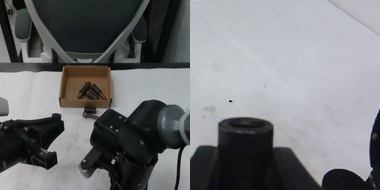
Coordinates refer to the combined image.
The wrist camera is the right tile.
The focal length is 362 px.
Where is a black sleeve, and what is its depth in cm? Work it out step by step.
Position in the image: (245, 137)
Edge pixels: (219, 176), (270, 178)
Apparent size = √((270 - 219)² + (178 - 176)²) = 51 px
True size ≈ 1.5 cm
Depth = focal length · true size / apparent size = 362 · 1.5 / 51 = 10.6 cm
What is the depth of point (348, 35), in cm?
71.5
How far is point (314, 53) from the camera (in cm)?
60.0
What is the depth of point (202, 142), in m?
0.360
